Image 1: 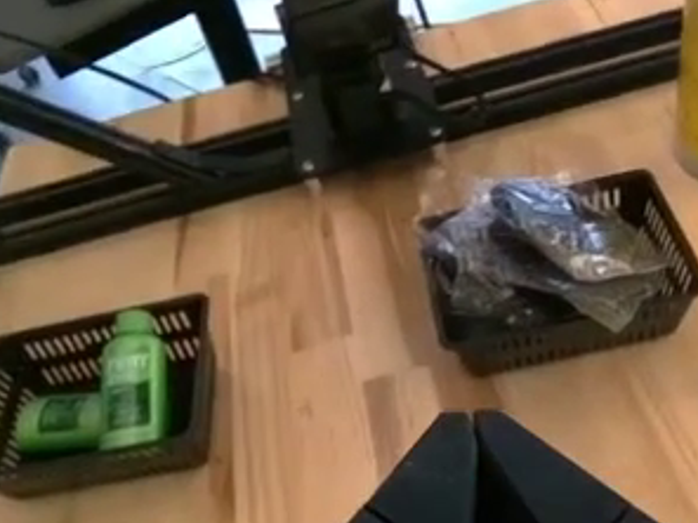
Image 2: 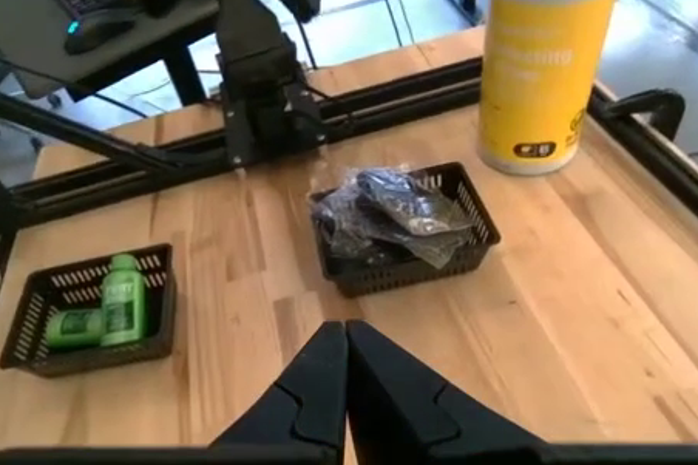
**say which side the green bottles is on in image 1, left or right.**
Left.

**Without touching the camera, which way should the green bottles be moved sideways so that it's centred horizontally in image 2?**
Right.

